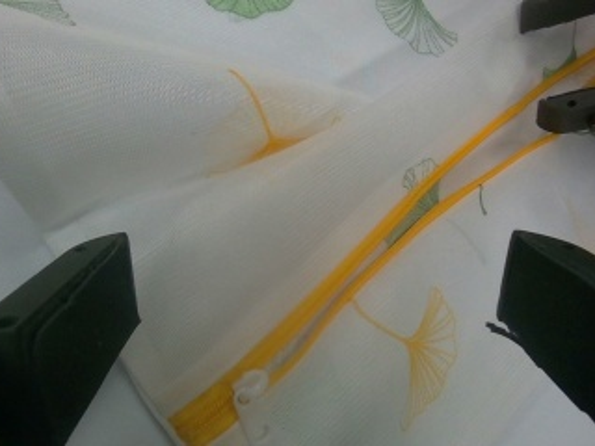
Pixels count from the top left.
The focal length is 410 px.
Q1. The spot at (21, 127) is how far from the camera (mm)? Reply in plain English.
A1. 95 millimetres, roughly.

Q2. The spot at (19, 424) is how far from the camera (mm)? Reply in plain English.
A2. 58 millimetres, roughly.

Q3. The spot at (194, 424) is how far from the camera (mm)? Reply in plain English.
A3. 125 millimetres, roughly.

Q4. The spot at (304, 147) is how far from the camera (mm)? Reply in plain English.
A4. 158 millimetres, roughly.

Q5. The spot at (581, 266) is how far from the camera (mm)? Reply in plain English.
A5. 75 millimetres, roughly.

